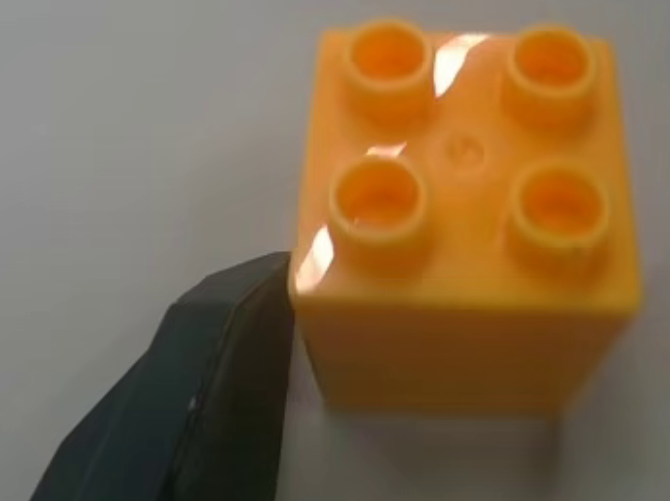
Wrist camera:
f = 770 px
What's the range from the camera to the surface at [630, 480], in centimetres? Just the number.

9

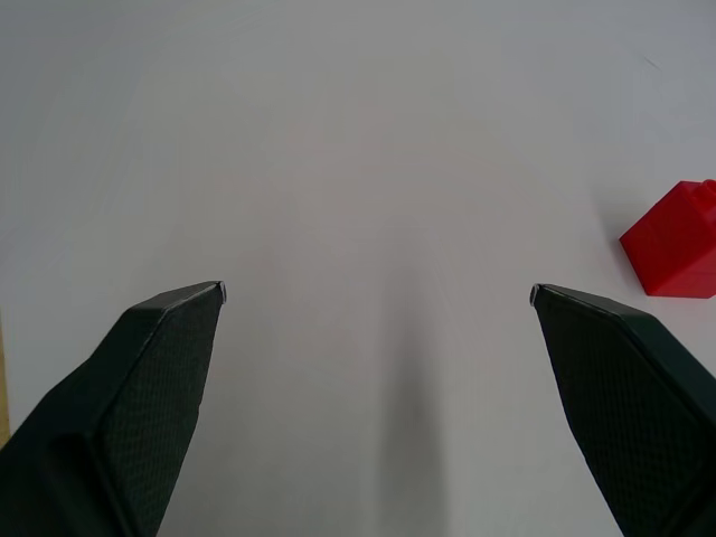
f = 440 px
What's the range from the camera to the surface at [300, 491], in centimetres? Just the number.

11

